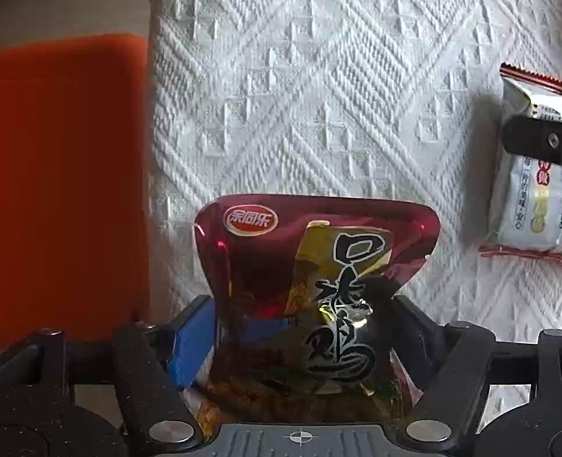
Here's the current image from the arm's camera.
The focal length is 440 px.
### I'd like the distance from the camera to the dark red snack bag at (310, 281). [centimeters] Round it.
roughly 13 centimeters

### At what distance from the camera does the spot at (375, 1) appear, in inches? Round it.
roughly 8 inches

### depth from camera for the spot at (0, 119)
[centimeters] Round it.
roughly 38 centimeters

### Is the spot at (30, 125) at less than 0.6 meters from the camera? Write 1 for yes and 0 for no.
1

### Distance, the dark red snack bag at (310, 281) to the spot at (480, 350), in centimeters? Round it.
roughly 6 centimeters

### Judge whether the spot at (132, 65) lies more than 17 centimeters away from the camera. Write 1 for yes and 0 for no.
1

